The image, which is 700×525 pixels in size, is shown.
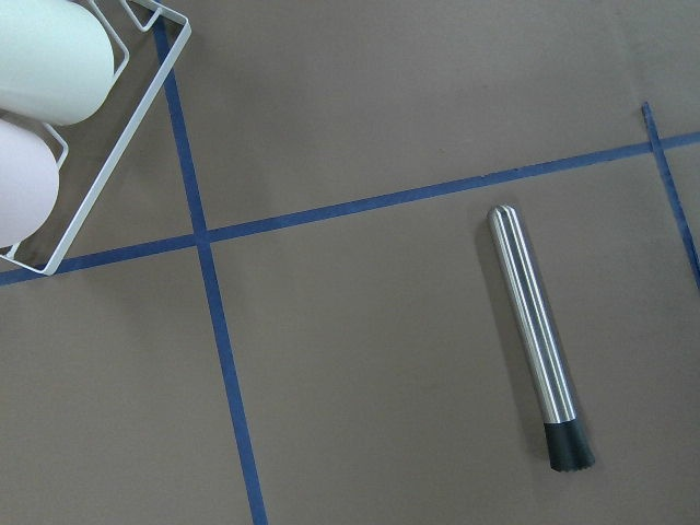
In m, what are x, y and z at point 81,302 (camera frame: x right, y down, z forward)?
(-0.197, 0.027, 0.373)

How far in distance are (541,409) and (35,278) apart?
0.392 m

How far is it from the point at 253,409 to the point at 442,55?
331 mm

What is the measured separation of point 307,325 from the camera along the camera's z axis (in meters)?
0.391

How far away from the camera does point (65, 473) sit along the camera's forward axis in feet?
1.165

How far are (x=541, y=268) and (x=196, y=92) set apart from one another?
1.034 ft

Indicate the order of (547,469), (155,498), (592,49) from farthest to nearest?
(592,49), (547,469), (155,498)

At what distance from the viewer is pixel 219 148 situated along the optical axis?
40.3 cm

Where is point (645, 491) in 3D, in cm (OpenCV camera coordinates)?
(23.6, 18.1, 40.5)

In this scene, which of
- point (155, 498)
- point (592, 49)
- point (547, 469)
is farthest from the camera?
point (592, 49)

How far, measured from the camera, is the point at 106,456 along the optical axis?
14.18 inches

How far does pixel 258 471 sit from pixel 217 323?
0.113 meters

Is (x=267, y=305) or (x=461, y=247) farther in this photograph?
(x=461, y=247)

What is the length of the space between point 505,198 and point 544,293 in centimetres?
8.5

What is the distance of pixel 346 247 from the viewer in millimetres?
404

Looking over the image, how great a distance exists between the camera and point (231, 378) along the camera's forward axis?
379mm

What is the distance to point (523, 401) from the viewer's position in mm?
403

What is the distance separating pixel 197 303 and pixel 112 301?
61 mm

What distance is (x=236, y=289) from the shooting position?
389 mm

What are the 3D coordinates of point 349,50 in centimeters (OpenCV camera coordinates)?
(-0.1, -18.1, 42.8)

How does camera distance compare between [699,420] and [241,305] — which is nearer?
[241,305]

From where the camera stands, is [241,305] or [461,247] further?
[461,247]

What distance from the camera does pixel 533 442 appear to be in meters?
0.399
